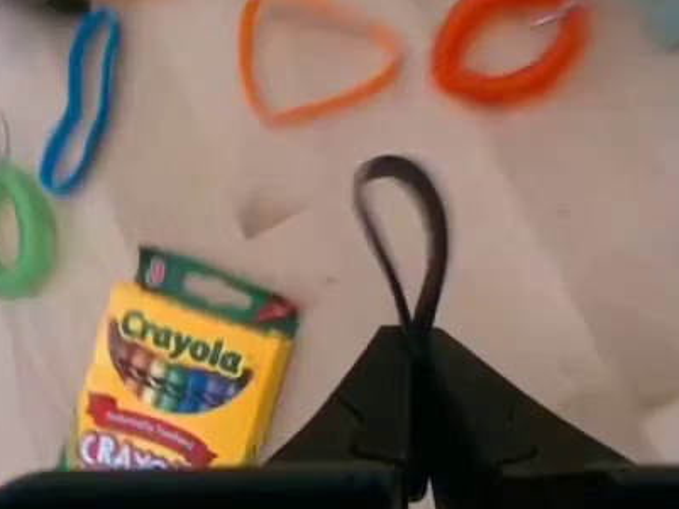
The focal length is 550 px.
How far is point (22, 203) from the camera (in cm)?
22.8
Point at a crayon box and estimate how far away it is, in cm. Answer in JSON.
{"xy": [176, 396], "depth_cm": 19.3}
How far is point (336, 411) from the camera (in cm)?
7.0
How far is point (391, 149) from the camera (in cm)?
20.2
